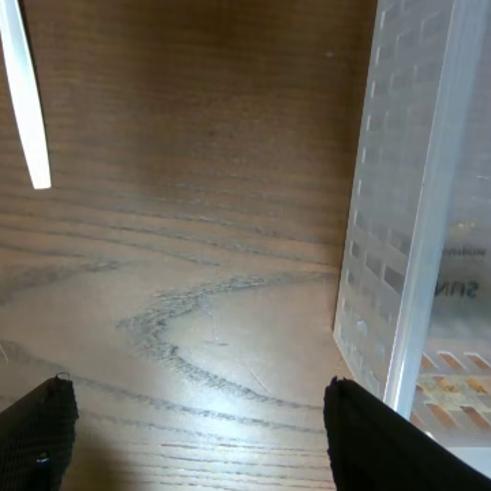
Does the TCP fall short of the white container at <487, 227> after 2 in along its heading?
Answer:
Yes.
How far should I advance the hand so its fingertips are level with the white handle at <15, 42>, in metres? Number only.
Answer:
0.134
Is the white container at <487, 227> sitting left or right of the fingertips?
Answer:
right
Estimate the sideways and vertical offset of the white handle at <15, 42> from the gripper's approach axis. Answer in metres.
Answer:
left: 0.076 / up: 0.068
